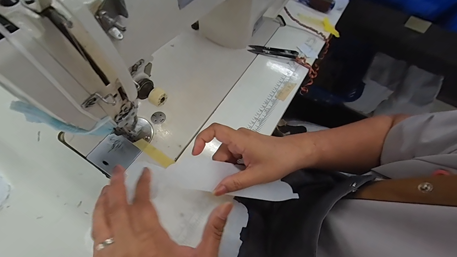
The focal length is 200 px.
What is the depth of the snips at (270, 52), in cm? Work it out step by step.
Endpoints: (248, 49), (298, 56)
True span ≈ 10.8 cm
Apparent span = √((298 - 248)² + (56 - 49)²) = 50 px
Depth = focal length × true span / apparent span = 200 × 10.8 / 50 = 43.2 cm
